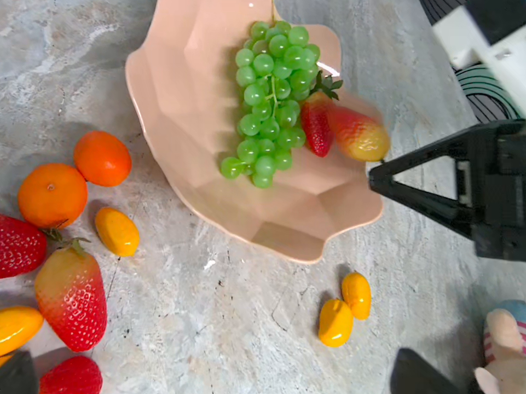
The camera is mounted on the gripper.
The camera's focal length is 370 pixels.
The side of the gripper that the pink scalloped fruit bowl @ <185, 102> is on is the left.
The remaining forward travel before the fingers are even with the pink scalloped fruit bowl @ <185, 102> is 0.258 metres.
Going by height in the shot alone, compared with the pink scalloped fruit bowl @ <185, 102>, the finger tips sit lower.
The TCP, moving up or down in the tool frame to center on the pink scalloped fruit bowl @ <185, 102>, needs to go 0.023 metres down.
